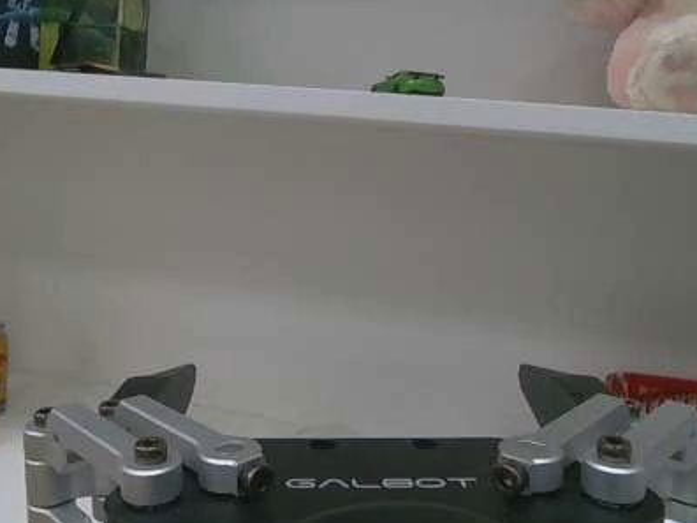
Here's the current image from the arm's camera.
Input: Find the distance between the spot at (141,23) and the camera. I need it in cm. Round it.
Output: 62 centimetres
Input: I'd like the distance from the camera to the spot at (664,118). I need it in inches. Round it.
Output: 17 inches
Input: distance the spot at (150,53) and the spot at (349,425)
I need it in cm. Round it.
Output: 45 centimetres
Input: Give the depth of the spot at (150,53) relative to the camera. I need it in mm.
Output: 735 millimetres
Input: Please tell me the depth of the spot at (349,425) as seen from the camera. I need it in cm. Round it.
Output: 75 centimetres
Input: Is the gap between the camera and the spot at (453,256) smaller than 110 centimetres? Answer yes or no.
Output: yes
